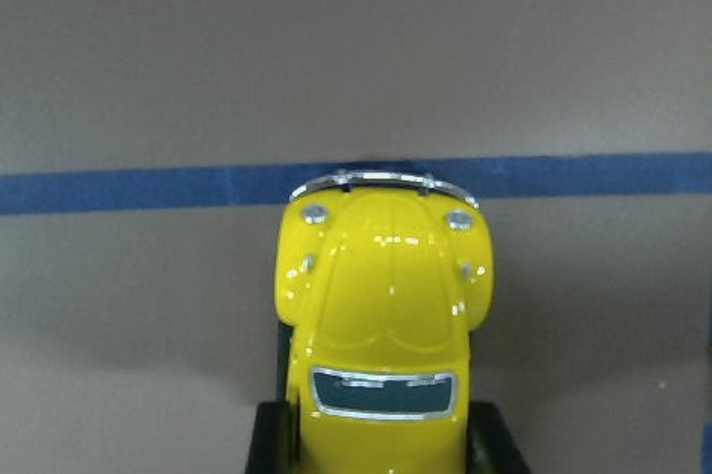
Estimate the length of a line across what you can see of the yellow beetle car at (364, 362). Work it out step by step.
Physical size ≈ 3.7 cm
Edge pixels: (288, 362), (468, 362)
Apparent size = 468 − 288 = 180 px
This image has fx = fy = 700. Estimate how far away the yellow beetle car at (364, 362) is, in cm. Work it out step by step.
Distance = focal length × physical size ÷ apparent size = 700 × 3.7 ÷ 180 = 14.4 cm
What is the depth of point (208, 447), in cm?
18.0
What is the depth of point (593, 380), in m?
0.18
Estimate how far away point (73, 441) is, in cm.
18.0
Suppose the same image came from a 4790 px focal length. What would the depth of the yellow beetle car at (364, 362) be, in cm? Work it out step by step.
Distance = focal length × physical size ÷ apparent size = 4790 × 3.7 ÷ 180 = 98.5 cm
